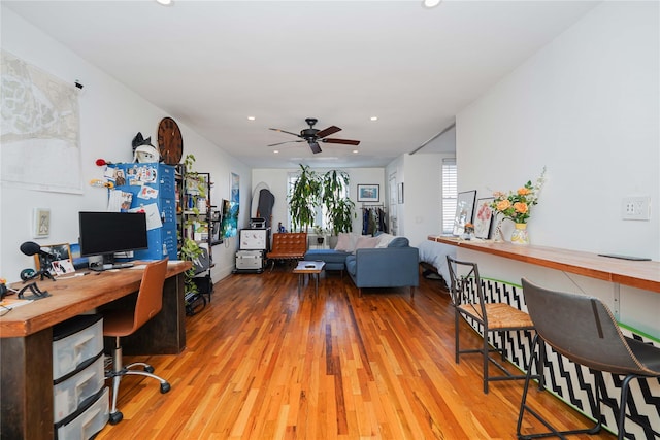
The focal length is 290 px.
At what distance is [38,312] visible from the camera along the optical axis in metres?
1.29

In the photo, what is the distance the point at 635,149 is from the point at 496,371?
5.79 ft

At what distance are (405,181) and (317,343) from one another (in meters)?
4.11

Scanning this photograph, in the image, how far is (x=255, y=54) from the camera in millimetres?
2316

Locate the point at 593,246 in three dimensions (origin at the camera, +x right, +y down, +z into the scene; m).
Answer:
(1.69, 0.17, 1.88)

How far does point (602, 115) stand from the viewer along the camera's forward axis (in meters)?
1.79

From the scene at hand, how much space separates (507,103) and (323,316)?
2.96 metres

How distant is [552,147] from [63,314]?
3201 mm

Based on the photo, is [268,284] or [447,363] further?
[268,284]

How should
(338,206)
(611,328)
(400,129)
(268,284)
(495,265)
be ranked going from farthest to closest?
(338,206) > (268,284) > (400,129) > (495,265) > (611,328)

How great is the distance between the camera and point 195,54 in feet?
7.59

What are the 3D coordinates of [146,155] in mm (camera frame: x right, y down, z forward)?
(-1904, -676, 3047)

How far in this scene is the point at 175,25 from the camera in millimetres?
1968

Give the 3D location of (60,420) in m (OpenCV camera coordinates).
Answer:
(-1.33, 0.99, 1.44)

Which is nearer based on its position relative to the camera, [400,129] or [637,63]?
[637,63]

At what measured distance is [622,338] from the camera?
1098 millimetres

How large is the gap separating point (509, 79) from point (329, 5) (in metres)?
1.88

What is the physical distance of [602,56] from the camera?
178 cm

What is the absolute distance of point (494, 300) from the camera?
2621mm

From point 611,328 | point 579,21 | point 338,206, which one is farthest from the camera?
point 338,206

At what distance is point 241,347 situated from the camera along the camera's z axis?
2.73 metres

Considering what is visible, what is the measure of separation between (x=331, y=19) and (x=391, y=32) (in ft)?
1.45

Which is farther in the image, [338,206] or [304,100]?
[338,206]
